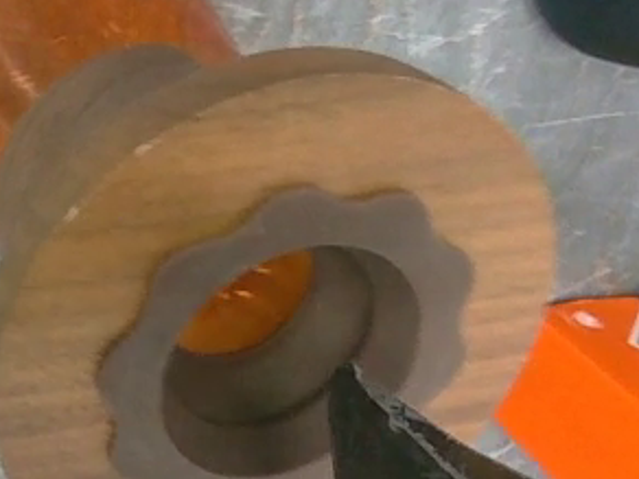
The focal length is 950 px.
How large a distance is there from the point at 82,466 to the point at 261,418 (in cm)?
3.7

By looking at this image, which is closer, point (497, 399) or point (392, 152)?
point (392, 152)

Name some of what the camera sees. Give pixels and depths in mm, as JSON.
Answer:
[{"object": "orange dripper", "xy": [51, 33], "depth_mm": 194}]

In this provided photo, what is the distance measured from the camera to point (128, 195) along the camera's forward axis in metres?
0.13

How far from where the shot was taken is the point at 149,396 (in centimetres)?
14.5

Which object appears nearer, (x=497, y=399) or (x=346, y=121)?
(x=346, y=121)

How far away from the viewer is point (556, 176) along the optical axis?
0.38m

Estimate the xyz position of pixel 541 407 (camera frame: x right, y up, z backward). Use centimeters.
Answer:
(8.7, -6.8, -40.0)

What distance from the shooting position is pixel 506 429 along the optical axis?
1.365 ft

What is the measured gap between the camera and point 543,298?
0.18 metres

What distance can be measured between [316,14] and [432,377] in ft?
0.50

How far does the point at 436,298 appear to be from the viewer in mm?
163

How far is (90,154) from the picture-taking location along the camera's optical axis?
13.0 centimetres

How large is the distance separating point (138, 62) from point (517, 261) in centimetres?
7.4

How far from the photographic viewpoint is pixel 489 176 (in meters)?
0.16

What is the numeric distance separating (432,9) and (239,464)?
0.19m

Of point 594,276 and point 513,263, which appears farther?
point 594,276

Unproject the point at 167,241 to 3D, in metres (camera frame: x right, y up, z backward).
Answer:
(-0.022, 0.000, -0.134)
